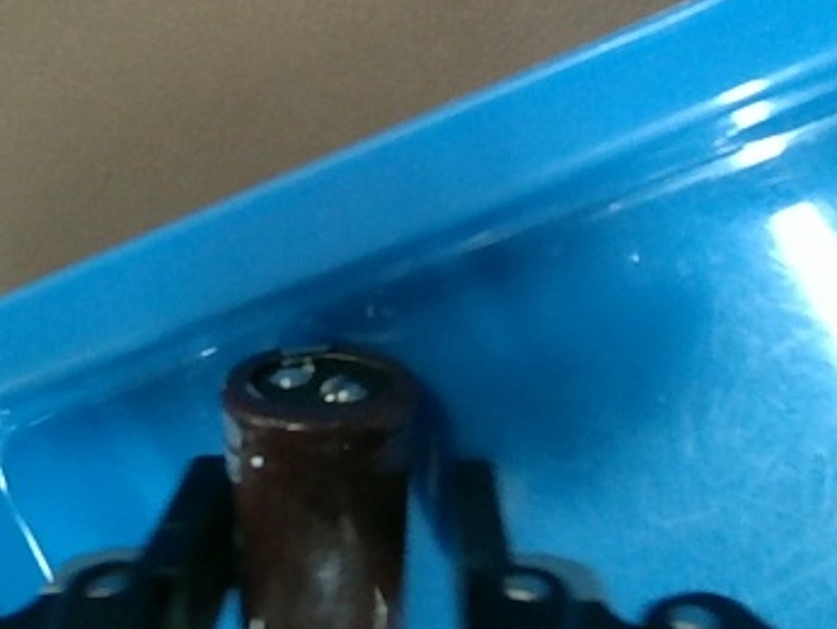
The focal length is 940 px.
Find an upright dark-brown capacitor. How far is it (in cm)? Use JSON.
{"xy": [318, 499], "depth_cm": 12.3}
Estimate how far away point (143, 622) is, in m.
0.110
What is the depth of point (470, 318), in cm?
14.6
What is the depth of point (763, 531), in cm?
14.5
